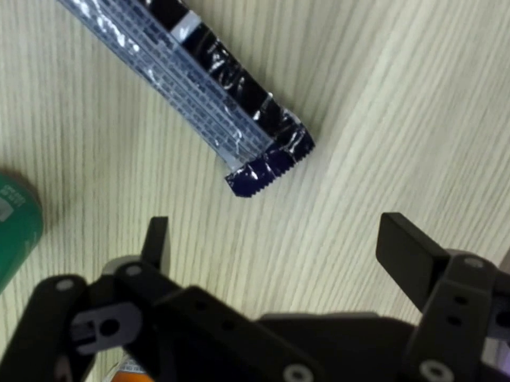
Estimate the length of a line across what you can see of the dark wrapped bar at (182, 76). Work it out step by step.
Real span ≈ 3.4 cm
Edges: (162, 95), (221, 42)
Apparent span = √((221 - 162)² + (95 - 42)²) = 79 px
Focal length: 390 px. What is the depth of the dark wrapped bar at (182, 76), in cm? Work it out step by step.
Depth = focal length · real span / apparent span = 390 · 3.4 / 79 = 16.8 cm
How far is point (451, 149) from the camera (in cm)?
20.3
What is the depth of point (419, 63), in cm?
18.5
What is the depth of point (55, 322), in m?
0.091
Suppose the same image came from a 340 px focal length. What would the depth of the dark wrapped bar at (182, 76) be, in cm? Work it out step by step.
Depth = focal length · real span / apparent span = 340 · 3.4 / 79 = 14.6 cm
